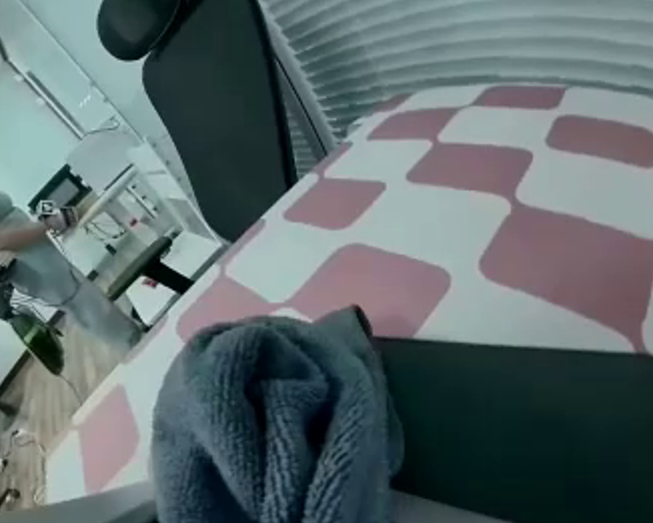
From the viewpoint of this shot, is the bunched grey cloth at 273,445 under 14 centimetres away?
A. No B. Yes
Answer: B
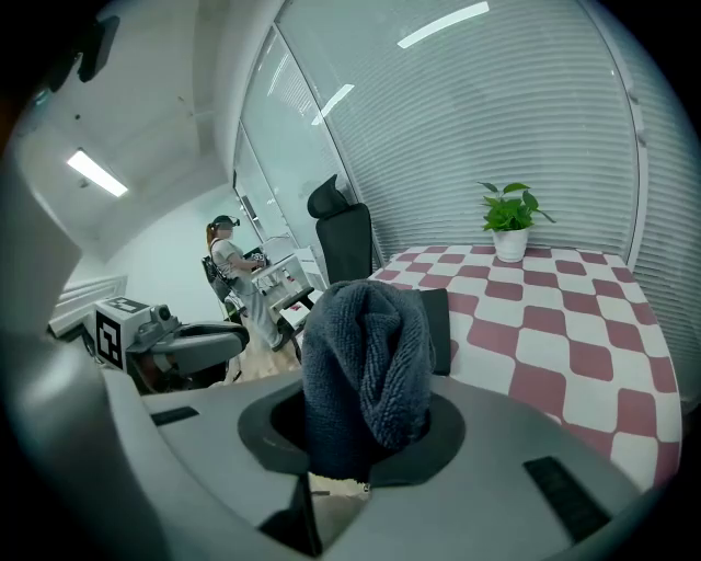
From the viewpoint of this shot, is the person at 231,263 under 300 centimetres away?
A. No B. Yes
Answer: B
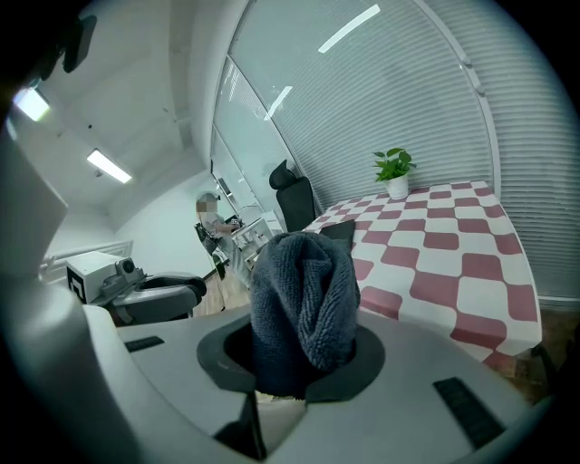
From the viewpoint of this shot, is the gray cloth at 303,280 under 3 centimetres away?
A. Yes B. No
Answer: B
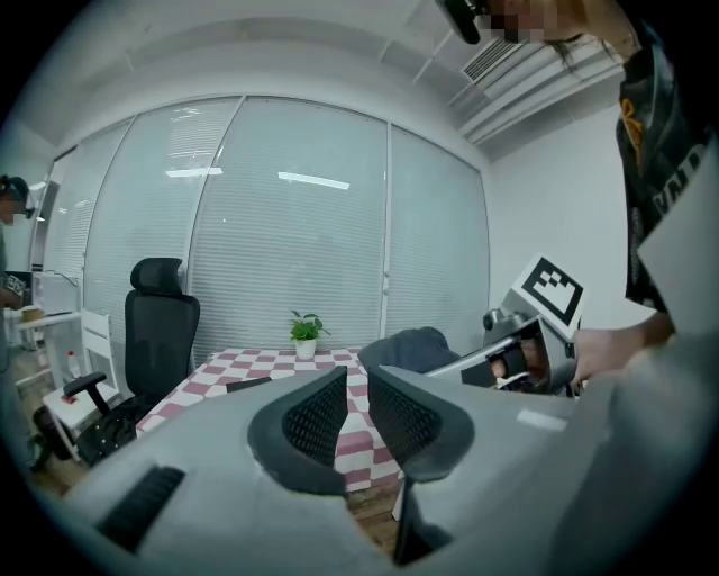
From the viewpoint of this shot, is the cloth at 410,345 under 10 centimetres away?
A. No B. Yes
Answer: A
